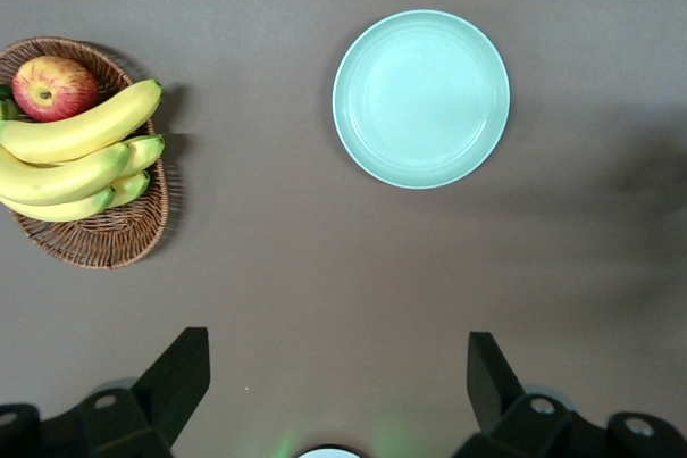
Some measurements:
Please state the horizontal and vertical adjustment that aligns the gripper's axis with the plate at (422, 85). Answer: To line the gripper up with the plate at (422, 85) in its own frame, it should move 74 millimeters to the right and 152 millimeters up.
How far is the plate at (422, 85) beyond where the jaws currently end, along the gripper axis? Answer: Something like 359 millimeters.
